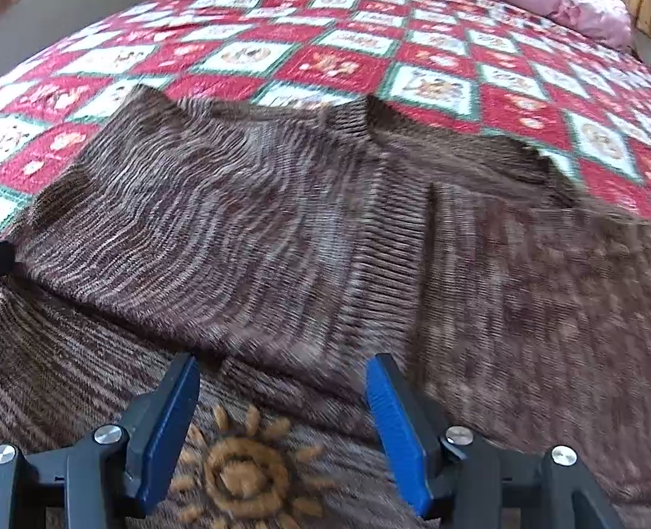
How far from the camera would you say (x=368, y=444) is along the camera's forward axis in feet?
0.390

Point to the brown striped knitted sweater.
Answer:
(338, 259)

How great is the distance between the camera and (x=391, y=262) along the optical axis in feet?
0.547

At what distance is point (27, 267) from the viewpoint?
0.491 ft

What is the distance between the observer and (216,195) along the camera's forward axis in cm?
18.5

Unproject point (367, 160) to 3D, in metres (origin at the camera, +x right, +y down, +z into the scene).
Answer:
(0.024, -0.057, 0.201)

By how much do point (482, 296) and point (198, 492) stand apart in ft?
0.454

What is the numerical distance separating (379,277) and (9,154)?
0.343 m

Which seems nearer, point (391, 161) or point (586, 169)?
point (391, 161)

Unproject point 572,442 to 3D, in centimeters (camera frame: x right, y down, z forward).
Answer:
(9.9, 6.8, 11.2)

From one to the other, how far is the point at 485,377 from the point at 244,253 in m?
0.115

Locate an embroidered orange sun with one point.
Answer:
(244, 473)

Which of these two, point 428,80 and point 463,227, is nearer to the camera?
point 463,227

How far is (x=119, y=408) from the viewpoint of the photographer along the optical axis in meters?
0.120

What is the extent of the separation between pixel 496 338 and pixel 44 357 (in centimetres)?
19.6

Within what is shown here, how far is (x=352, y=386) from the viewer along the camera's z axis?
12.9 centimetres

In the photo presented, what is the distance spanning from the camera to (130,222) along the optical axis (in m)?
0.173

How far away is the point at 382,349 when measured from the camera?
0.140 metres

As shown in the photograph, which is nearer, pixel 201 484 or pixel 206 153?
pixel 201 484
